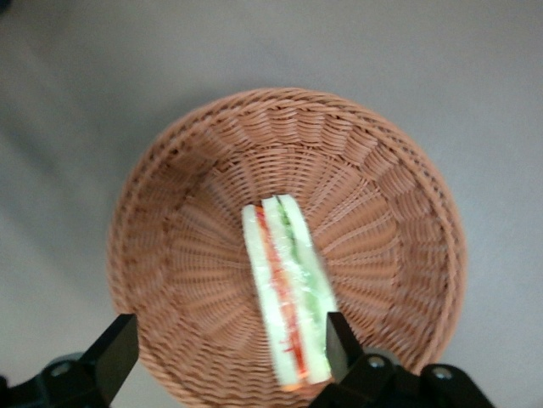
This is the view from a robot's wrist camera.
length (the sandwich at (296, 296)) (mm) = 143
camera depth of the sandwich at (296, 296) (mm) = 223
